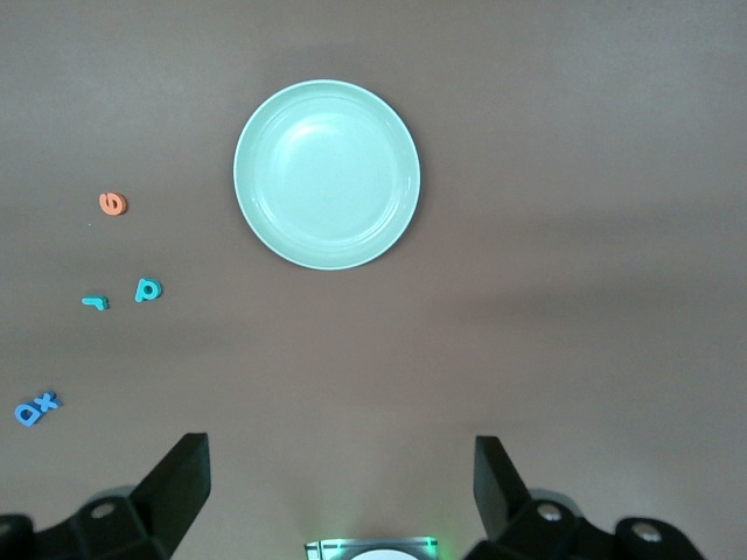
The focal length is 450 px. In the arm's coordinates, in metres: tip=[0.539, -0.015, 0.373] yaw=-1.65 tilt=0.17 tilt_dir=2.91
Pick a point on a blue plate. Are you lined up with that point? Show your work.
Blue plate: pixel (328, 168)
Where the gripper would land: (371, 244)
Error right in the picture ≈ -0.046 m
Error up in the picture ≈ 0.084 m
Picture right, in the arm's axes = (cos(yaw), sin(yaw)) = (cos(-1.65), sin(-1.65)) = (-0.079, -0.997)
Picture up, in the arm's axes = (-sin(yaw), cos(yaw)) = (0.997, -0.079)
Move = error right × picture right + error up × picture up = -0.046 × (-0.079, -0.997) + 0.084 × (0.997, -0.079) = (0.087, 0.039) m
Goal = tip + move = (0.539, -0.015) + (0.087, 0.039) = (0.626, 0.024) m
Distance to move = √(0.087² + 0.039²) = 0.095 m
Lined up (within 0.02 m)? 0.095 ≥ 0.02, so no
